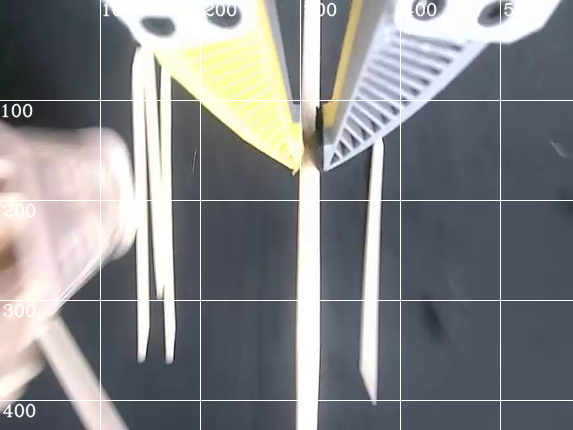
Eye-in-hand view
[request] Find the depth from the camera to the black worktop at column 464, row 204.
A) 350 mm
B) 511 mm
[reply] A
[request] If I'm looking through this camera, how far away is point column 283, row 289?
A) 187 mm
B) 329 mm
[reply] B
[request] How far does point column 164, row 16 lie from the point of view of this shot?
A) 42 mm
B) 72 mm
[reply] B
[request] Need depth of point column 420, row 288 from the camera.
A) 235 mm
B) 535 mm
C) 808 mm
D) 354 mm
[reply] D
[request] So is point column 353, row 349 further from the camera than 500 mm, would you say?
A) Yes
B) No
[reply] B
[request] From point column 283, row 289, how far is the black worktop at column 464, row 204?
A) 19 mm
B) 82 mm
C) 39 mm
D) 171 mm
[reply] D
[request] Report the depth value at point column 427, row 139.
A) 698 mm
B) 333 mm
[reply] B
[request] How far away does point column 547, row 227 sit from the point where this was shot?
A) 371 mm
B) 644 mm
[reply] A
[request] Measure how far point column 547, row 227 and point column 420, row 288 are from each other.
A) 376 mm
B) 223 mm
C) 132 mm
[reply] C
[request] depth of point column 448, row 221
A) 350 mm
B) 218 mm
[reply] A
